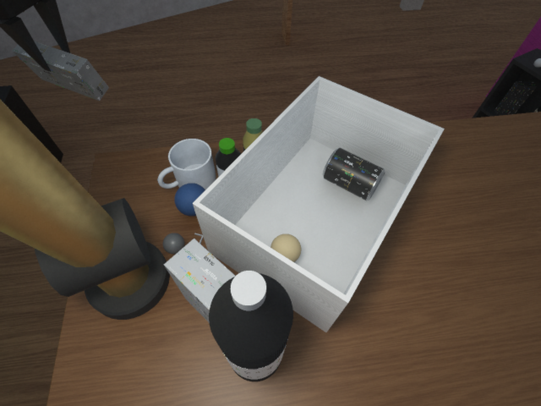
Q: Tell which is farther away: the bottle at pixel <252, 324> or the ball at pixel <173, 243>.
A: the ball
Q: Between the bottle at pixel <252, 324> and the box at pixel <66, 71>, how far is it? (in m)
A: 0.695 metres
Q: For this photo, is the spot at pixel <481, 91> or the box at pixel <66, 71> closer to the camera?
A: the box at pixel <66, 71>
